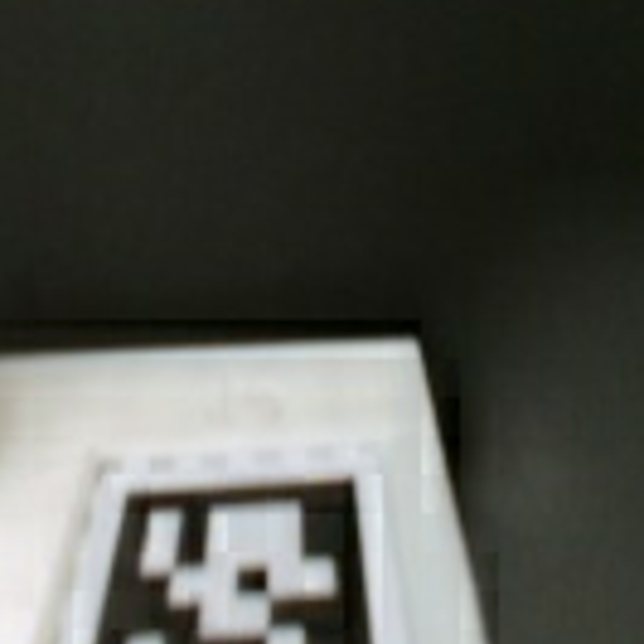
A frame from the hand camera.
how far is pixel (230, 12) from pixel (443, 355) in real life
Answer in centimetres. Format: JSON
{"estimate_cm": 3.2}
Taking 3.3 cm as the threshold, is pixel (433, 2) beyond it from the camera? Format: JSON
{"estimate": true}
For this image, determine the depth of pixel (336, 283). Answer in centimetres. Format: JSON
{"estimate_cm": 8.6}
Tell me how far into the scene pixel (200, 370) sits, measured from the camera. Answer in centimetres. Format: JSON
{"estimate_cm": 8.2}
